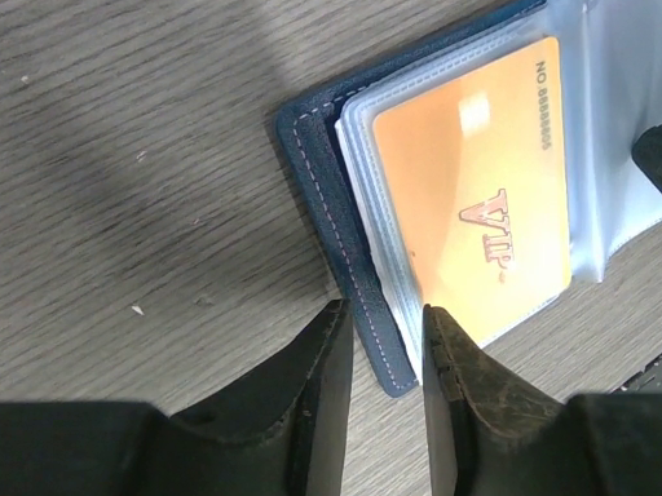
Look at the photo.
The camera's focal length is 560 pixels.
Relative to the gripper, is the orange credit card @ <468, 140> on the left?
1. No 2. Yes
1

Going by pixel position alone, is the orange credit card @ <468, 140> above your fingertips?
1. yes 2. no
1

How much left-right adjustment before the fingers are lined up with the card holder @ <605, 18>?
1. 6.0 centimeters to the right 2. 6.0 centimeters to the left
1

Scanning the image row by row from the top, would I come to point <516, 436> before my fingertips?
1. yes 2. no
2

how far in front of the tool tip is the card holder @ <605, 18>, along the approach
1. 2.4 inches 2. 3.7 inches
1

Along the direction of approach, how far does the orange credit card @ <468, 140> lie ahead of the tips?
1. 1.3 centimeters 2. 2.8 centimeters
2

